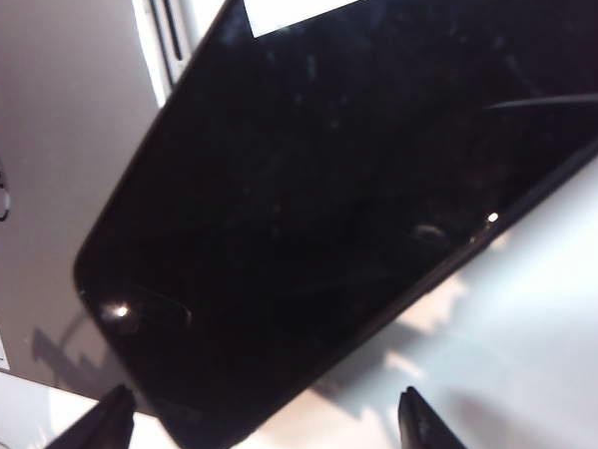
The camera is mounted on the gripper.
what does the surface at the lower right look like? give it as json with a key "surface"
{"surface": "plain white, smooth"}
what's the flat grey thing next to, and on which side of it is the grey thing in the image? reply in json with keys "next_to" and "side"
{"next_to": "shiny black flat object", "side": "left"}
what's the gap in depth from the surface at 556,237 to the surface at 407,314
Approx. 27 millimeters.
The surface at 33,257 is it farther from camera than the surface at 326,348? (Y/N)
Y.
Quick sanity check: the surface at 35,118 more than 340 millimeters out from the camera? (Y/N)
N.
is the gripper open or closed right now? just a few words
it's open
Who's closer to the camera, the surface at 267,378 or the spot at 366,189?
The spot at 366,189.
